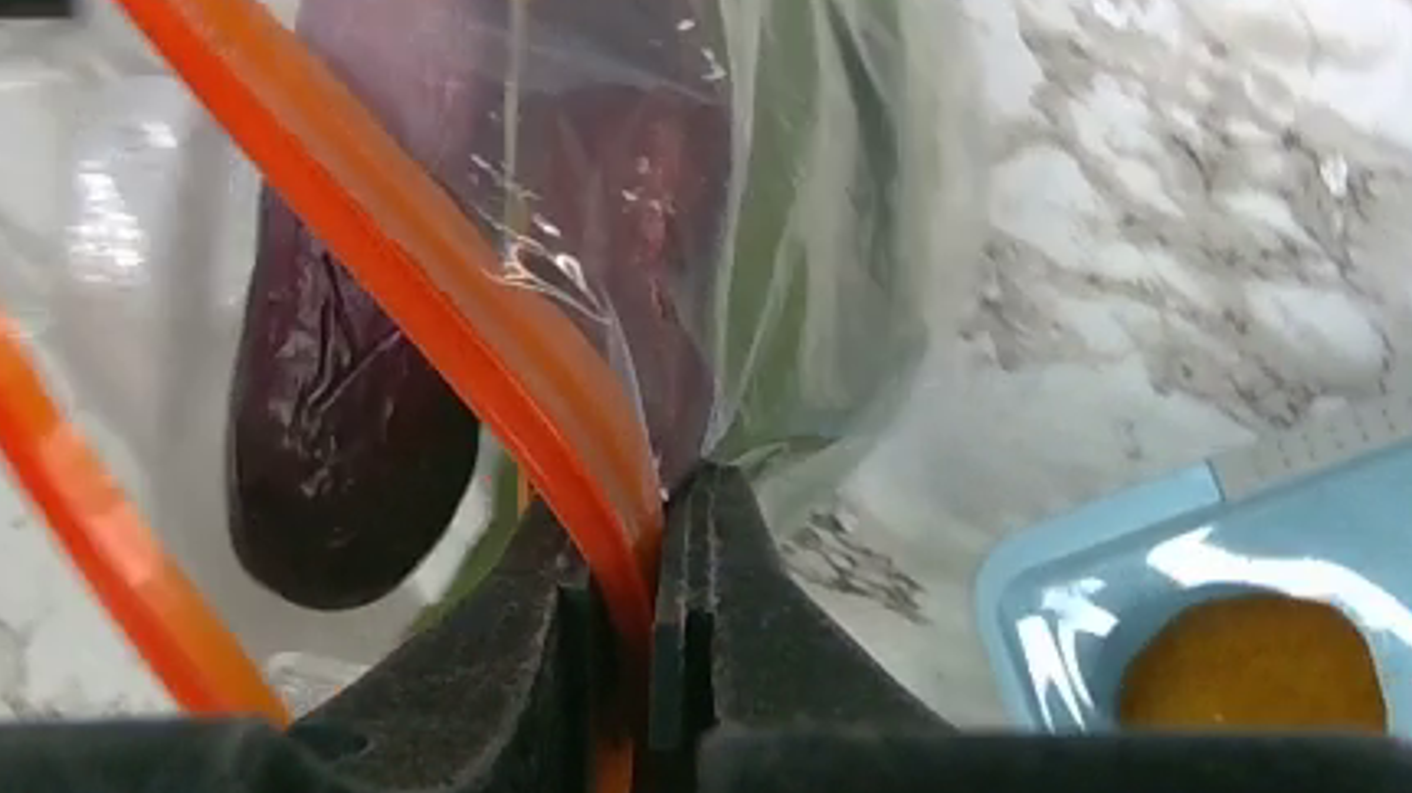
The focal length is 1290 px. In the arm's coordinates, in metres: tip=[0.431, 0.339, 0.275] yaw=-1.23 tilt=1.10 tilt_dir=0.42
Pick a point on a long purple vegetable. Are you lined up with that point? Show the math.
Long purple vegetable: pixel (348, 434)
Where the gripper would land if lowered straight down: (648, 482)
Error right in the image ≈ -0.043 m
Error up in the image ≈ 0.009 m
Image right, in the arm's axes = (cos(yaw), sin(yaw)) = (cos(-1.23), sin(-1.23)) = (0.334, -0.942)
Image up, in the arm's axes = (-sin(yaw), cos(yaw)) = (0.942, 0.334)
Move = error right × image right + error up × image up = -0.043 × (0.334, -0.942) + 0.009 × (0.942, 0.334) = (-0.006, 0.044) m
Goal = tip + move = (0.431, 0.339) + (-0.006, 0.044) = (0.425, 0.383) m
Distance to move = √((-0.006)² + 0.044²) = 0.044 m
Lined up (within 0.02 m)? 0.044 ≥ 0.02, so no
